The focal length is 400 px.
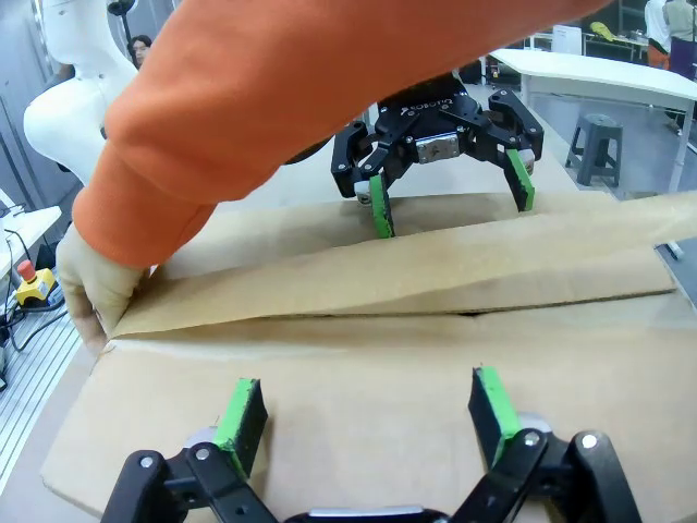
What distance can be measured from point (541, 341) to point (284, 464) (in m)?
0.12

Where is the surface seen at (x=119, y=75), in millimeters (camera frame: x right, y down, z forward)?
(-412, -341, 550)

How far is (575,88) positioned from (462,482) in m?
1.37

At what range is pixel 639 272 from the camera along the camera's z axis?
202 millimetres

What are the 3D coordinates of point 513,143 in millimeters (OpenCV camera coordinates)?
(118, -94, 267)

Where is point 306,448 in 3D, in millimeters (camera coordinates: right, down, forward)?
(-18, 66, 136)

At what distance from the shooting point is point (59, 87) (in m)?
0.45

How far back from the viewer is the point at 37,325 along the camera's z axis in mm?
608

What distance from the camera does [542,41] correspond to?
3519 mm

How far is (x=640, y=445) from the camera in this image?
0.11 metres

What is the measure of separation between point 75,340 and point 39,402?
0.14 meters

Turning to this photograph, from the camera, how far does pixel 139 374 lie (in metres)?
0.20

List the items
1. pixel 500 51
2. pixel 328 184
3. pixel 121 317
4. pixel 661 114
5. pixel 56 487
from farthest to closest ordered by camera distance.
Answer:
pixel 661 114, pixel 500 51, pixel 328 184, pixel 121 317, pixel 56 487

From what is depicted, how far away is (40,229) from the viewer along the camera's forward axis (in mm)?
757

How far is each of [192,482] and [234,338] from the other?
0.427 feet

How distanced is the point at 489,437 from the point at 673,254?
6.681ft

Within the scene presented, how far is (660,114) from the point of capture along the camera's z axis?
3110 millimetres

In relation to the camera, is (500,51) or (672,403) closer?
(672,403)

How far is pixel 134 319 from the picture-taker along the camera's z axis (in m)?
0.23

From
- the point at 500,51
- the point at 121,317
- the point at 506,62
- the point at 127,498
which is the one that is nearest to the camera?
the point at 127,498

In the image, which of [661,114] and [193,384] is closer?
[193,384]

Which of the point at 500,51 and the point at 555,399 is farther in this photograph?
the point at 500,51

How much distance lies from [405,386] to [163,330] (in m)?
0.15
